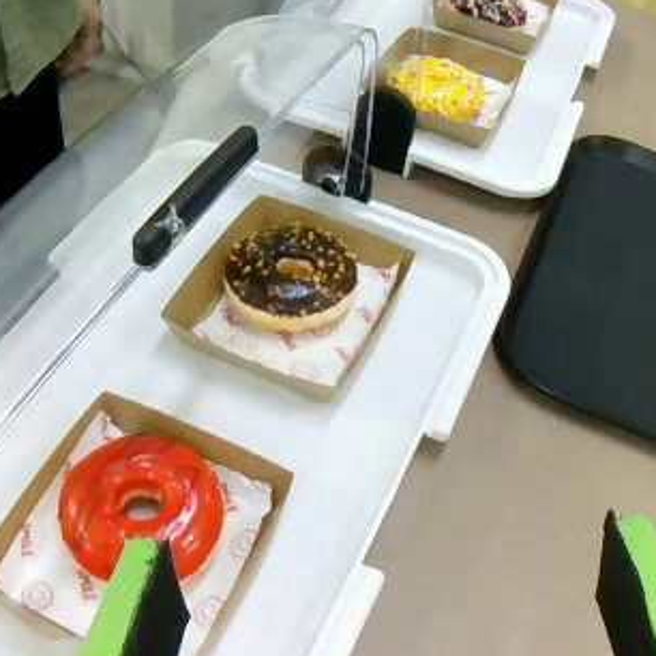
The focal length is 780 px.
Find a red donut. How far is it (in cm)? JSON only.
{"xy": [146, 466], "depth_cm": 41.5}
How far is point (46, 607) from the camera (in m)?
0.390
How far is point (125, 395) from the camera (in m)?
0.453
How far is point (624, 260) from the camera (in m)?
0.628
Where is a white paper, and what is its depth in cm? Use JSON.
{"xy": [41, 577], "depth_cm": 40.0}
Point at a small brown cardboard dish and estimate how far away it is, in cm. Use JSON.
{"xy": [198, 294], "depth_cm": 52.3}
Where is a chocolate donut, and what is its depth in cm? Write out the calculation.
Location: (290, 273)
Edge pixels: (224, 277), (356, 277)
Size in pixels = 356 - 224 = 132 px
Physical size ≈ 9.3 cm
Depth = focal length * physical size / size in pixels = 780 * 9.3 / 132 = 55.0 cm
